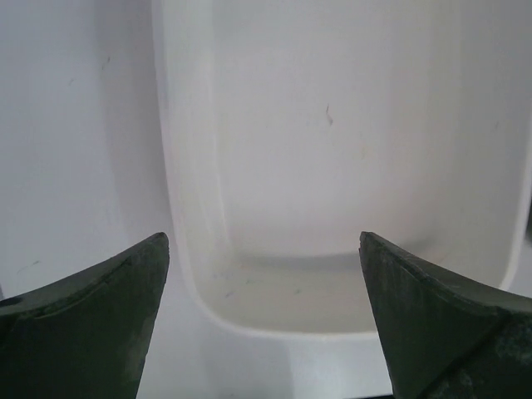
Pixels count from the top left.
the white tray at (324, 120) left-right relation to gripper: Right.
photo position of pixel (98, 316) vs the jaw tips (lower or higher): Lower.
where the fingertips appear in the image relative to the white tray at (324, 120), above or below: Below.
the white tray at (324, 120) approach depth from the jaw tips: 18 centimetres.
